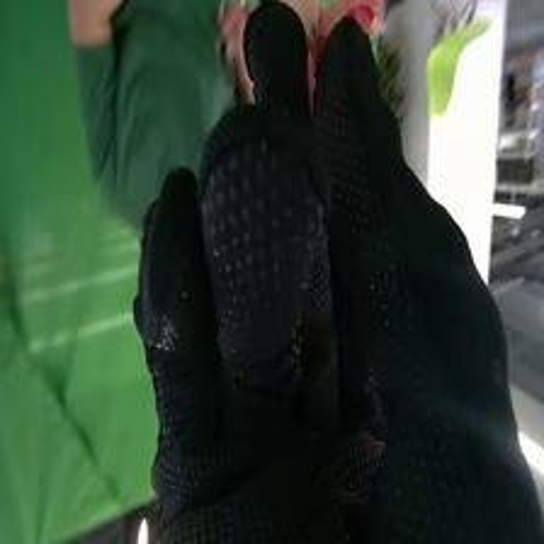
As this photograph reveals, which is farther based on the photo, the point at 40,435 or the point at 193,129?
the point at 40,435

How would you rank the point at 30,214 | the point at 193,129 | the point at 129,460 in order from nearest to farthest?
the point at 193,129, the point at 30,214, the point at 129,460

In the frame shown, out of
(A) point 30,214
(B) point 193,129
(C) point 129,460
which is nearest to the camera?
(B) point 193,129

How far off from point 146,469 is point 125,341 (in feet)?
1.354

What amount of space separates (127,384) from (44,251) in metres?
0.449

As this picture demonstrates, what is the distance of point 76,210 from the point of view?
1060mm

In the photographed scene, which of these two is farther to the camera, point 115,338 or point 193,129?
point 115,338

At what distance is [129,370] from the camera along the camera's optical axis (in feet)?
4.093

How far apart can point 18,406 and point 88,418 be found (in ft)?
0.793

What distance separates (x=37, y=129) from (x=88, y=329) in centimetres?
46.2

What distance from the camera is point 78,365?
45.68 inches

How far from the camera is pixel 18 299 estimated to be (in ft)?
3.385

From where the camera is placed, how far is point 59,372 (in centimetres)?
113.5

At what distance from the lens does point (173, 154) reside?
2.297 feet

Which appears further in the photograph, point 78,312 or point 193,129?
point 78,312

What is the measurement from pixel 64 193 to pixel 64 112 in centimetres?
16.7

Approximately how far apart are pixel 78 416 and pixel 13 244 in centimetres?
47.1

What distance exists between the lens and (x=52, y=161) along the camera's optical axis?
1.004 meters

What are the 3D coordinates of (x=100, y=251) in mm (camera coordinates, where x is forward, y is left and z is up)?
(1117, 712, 43)

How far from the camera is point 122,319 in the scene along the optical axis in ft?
3.922

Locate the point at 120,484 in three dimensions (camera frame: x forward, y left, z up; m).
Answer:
(1.324, 0.751, -0.587)

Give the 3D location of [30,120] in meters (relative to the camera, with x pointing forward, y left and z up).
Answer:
(0.960, 0.862, 0.298)

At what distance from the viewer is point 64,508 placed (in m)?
1.241
